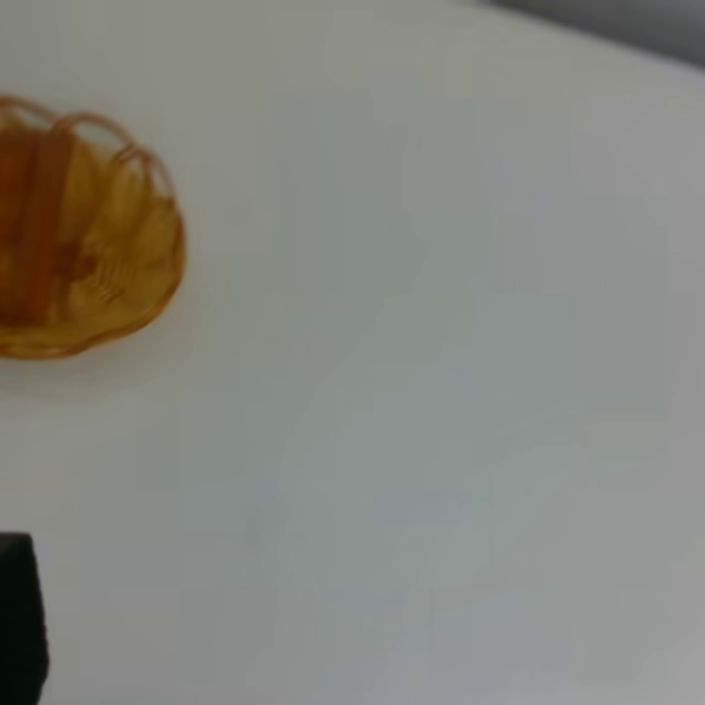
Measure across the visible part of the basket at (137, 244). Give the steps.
True size: about 11.0 cm
Opposite edges: (34, 104), (34, 357)
Apparent size = 357 - 104 = 253 px
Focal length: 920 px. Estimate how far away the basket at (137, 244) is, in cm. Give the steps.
Distance from the camera = focal length * true size / apparent size = 920 * 11.0 / 253 = 40.0 cm
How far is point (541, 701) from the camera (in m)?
0.412
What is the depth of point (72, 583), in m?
0.388
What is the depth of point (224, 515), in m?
0.407
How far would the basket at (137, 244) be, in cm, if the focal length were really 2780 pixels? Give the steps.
Distance from the camera = focal length * true size / apparent size = 2780 * 11.0 / 253 = 120.9 cm
